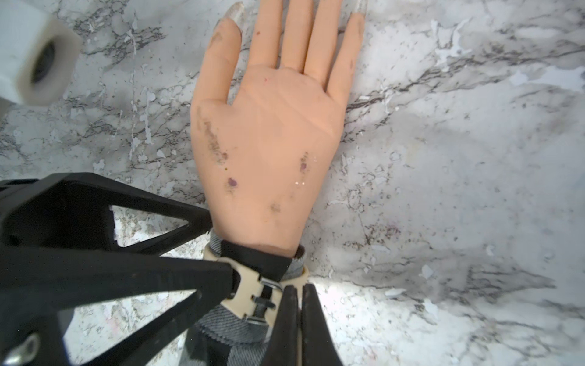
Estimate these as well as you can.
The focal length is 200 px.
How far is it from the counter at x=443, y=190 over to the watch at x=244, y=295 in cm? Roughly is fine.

12

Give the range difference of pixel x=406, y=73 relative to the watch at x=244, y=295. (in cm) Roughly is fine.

3

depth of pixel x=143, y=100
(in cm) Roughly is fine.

18

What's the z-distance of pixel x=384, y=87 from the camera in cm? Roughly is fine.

13

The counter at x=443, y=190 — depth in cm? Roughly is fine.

12

